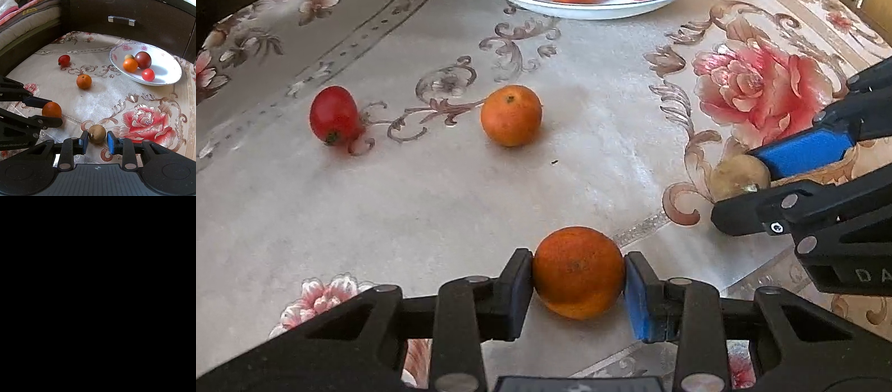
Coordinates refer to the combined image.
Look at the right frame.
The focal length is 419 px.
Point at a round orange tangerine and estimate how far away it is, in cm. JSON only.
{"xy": [577, 271], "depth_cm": 13.8}
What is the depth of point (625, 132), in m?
0.222
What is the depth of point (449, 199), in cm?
19.7
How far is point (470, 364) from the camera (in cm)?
6.7
